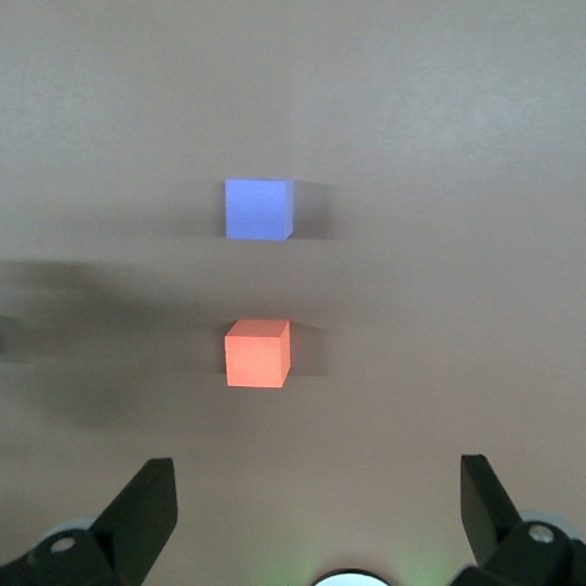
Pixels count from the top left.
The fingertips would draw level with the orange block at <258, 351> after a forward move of thirty-six centimetres.
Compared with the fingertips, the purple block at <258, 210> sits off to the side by eight centimetres left.
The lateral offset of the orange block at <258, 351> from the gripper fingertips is nine centimetres left.
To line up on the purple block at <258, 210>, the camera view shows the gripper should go up.
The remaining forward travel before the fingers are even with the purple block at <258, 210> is thirty-four centimetres.
